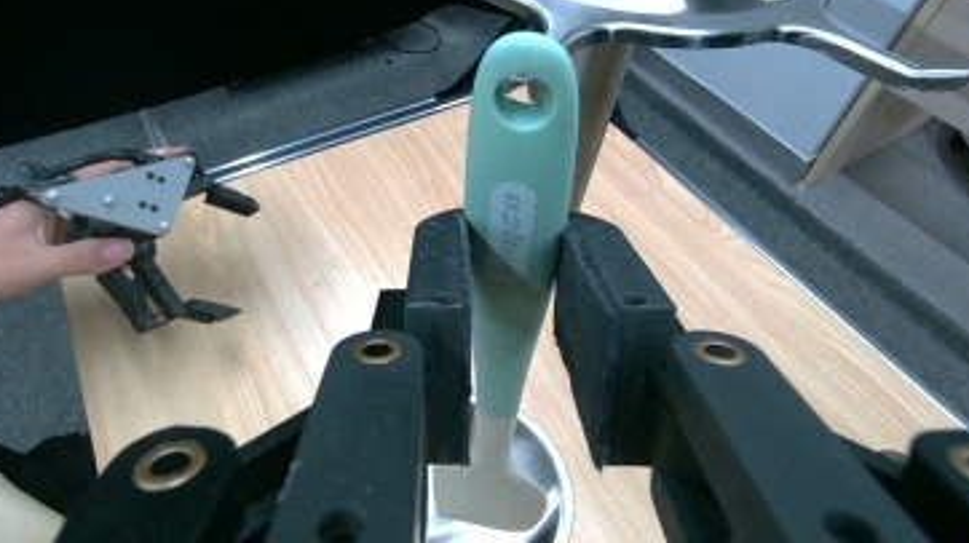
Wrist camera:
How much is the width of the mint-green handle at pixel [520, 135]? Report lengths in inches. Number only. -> 0.6
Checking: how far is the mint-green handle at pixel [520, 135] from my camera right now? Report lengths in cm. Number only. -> 8.8
